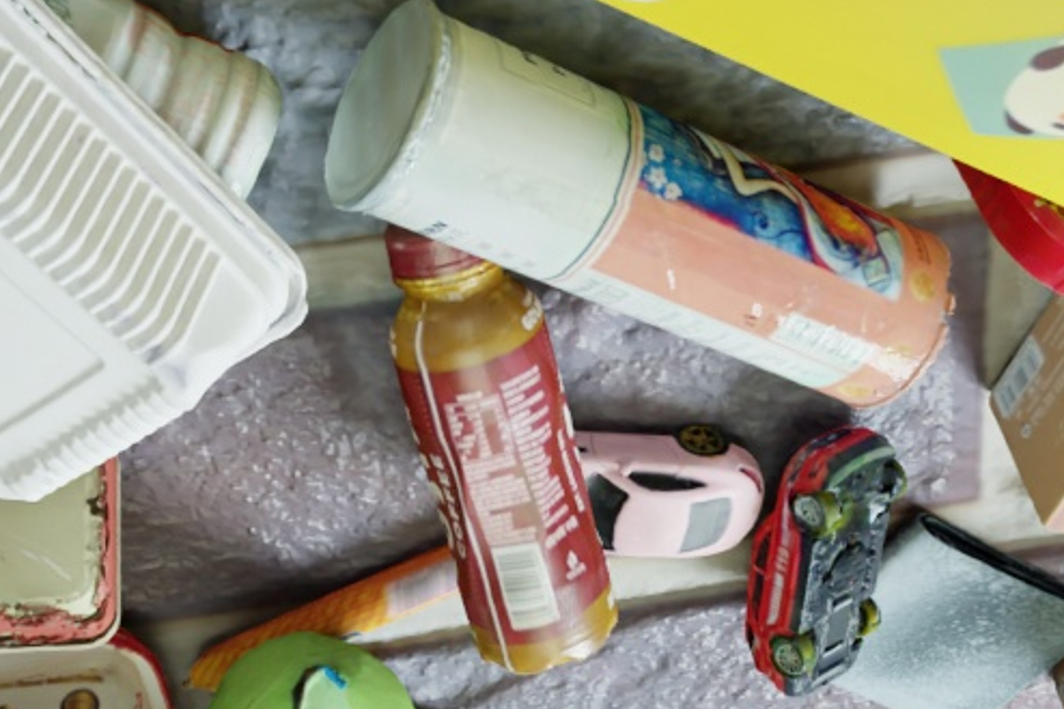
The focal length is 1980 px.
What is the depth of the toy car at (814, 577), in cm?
80.2
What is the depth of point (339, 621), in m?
0.815
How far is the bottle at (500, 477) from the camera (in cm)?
72.3
